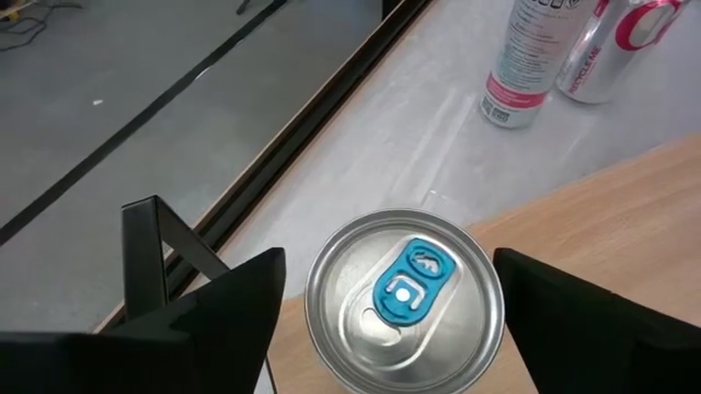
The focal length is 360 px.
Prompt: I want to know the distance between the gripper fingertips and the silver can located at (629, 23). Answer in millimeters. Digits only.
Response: 333

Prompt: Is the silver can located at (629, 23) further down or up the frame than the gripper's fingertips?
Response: up

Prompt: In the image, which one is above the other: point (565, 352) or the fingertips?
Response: the fingertips

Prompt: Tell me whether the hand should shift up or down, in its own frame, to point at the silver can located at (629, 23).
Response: up

